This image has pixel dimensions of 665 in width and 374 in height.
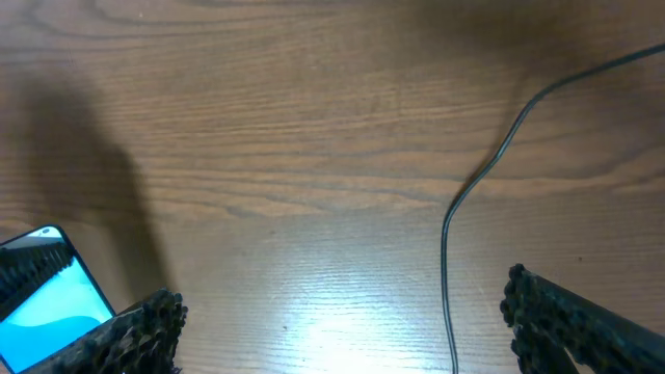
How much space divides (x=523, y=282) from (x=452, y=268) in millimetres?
231

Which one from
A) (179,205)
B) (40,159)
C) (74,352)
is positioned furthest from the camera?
(40,159)

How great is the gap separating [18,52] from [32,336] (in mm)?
337

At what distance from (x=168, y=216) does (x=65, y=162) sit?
0.479 feet

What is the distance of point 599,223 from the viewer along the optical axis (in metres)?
0.282

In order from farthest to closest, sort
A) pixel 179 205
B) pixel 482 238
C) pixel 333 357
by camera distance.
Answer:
pixel 179 205 → pixel 333 357 → pixel 482 238

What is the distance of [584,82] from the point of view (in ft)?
0.931

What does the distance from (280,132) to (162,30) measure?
175 millimetres

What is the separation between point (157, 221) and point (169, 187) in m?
0.040

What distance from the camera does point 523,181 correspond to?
293 mm

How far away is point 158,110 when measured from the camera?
1.182ft

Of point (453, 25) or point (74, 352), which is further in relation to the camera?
point (453, 25)

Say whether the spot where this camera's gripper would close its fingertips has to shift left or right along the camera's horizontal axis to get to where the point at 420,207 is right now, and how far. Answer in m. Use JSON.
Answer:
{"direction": "right", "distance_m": 0.083}

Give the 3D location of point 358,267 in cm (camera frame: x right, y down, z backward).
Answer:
(2.8, 7.8, -32.0)

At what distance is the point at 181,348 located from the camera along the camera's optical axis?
356 mm

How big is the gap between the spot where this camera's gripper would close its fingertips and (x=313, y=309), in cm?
25.0

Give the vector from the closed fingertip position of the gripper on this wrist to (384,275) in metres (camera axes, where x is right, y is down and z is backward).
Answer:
(0.052, 0.050, -0.221)

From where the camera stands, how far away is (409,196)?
31.1 cm

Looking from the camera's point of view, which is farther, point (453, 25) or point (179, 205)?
point (179, 205)

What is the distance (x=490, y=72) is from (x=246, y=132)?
0.774ft

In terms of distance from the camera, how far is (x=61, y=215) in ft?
1.262

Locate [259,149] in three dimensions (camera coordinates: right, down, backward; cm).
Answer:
(-7.1, -3.6, -33.9)

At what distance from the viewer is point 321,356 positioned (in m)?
0.328

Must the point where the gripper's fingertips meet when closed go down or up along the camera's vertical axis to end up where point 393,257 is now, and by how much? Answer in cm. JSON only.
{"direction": "down", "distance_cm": 3.2}

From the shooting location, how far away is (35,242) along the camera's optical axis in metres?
0.264

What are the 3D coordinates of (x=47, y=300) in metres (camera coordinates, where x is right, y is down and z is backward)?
(-0.224, 0.092, -0.265)
